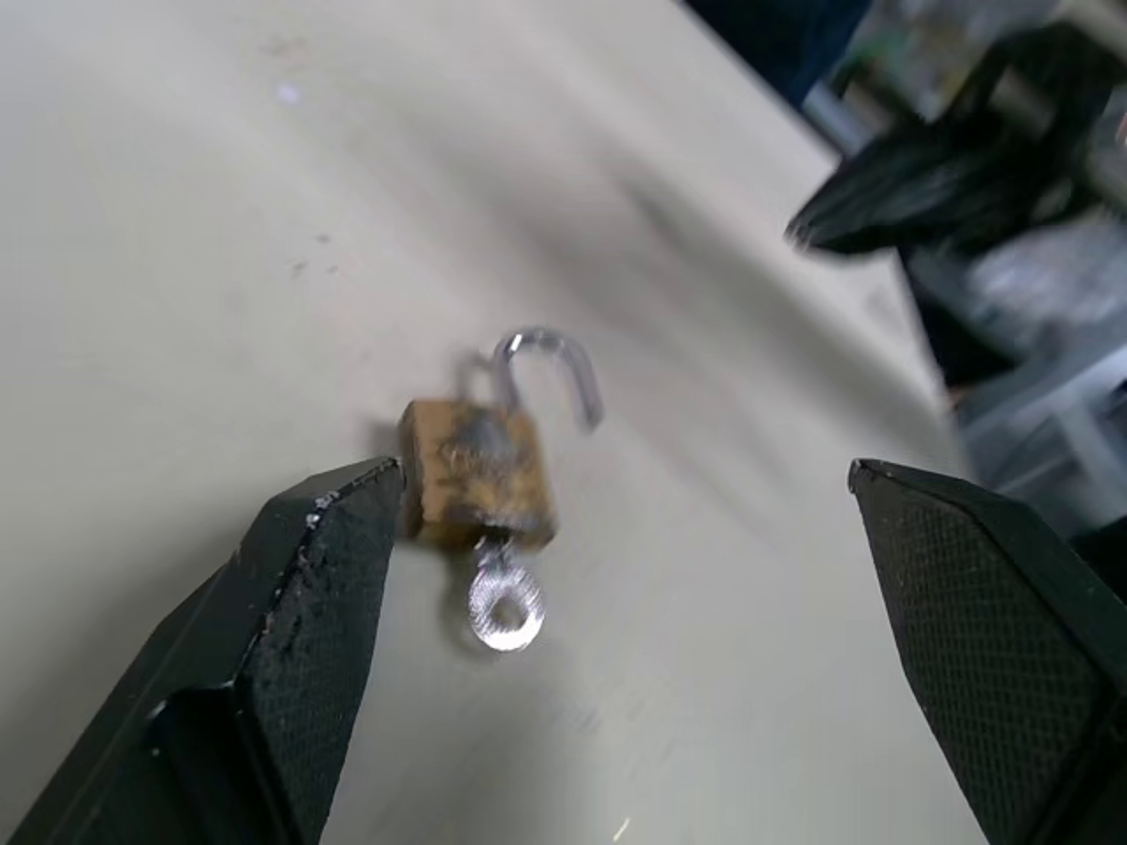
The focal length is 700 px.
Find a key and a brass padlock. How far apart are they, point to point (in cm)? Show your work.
Key: pixel (502, 601), depth ≈ 10.8 cm
Brass padlock: pixel (478, 472), depth ≈ 11.4 cm
Difference in the image plane ≈ 2.0 cm
Depth difference = 11.4 - 10.8 = 0.6 cm
Straight-line distance = √(difference in the image plane² + depth difference²) = √(2.0² + 0.6²) = 2.1 cm
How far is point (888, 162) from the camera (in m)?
0.175
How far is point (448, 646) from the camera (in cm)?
9.7
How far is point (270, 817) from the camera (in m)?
0.062
